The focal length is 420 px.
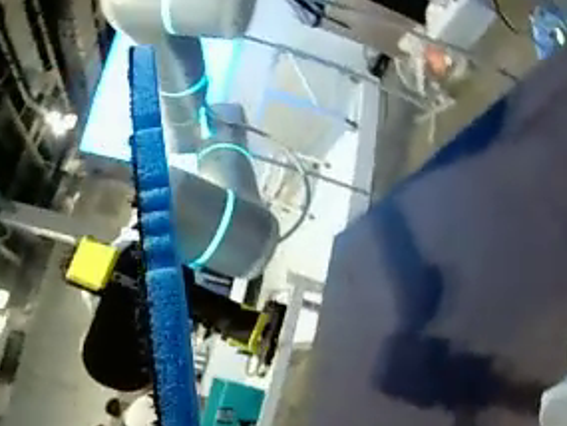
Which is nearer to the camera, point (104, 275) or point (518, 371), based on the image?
point (104, 275)

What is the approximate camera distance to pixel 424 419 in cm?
49.9

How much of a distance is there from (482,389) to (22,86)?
6.947 meters

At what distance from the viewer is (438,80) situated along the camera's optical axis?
2.190m

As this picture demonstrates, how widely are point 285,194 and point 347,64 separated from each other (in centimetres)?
147.8

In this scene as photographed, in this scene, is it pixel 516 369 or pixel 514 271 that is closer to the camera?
pixel 516 369

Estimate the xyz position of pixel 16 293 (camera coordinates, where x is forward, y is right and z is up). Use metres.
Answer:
(6.382, -4.771, -1.322)

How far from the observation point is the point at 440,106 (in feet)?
7.722

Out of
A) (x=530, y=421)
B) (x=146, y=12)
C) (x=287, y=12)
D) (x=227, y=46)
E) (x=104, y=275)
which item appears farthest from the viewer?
(x=287, y=12)

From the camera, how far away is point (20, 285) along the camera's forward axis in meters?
6.441

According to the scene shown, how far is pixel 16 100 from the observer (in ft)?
18.024

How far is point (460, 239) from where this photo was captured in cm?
57.9

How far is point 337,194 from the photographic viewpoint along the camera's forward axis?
3.351 meters

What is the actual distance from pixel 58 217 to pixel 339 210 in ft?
16.625

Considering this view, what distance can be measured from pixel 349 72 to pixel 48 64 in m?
5.333

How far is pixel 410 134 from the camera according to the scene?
2.697 meters

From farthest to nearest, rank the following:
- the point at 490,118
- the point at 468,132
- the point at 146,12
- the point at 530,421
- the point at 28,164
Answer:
the point at 28,164, the point at 468,132, the point at 490,118, the point at 146,12, the point at 530,421

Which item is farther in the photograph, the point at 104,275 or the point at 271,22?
the point at 271,22

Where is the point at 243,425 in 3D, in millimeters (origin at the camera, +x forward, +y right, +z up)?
(1393, -126, -768)

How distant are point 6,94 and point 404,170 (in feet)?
18.622

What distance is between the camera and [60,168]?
698.3 centimetres

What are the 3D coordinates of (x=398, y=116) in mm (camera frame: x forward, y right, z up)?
(2957, 854, 718)

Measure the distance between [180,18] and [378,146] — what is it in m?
2.903
